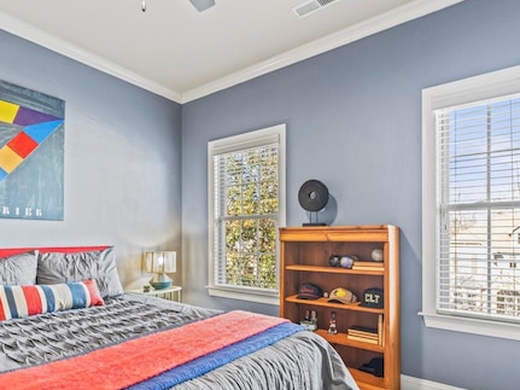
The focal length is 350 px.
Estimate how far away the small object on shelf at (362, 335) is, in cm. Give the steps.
Opposite edges: (347, 331), (379, 337)
Physical span ≈ 25.8 cm
Span in the image = √((379 − 347)² + (337 − 331)²) = 33 px
Depth = focal length × physical span / span in the image = 350 × 25.8 / 33 = 273.6 cm
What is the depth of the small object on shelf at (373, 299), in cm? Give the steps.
Opposite edges: (361, 297), (384, 298)
Physical span ≈ 17.6 cm
Span in the image = √((384 − 361)² + (298 − 297)²) = 23 px
Depth = focal length × physical span / span in the image = 350 × 17.6 / 23 = 267.8 cm
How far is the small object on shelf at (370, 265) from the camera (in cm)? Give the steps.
Opposite edges: (352, 265), (384, 266)
Physical span ≈ 24.2 cm
Span in the image = √((384 − 352)² + (266 − 265)²) = 32 px
Depth = focal length × physical span / span in the image = 350 × 24.2 / 32 = 264.7 cm
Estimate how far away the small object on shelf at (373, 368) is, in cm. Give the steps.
Opposite edges: (360, 367), (384, 367)
Physical span ≈ 18.8 cm
Span in the image = 384 − 360 = 24 px
Depth = focal length × physical span / span in the image = 350 × 18.8 / 24 = 274.2 cm
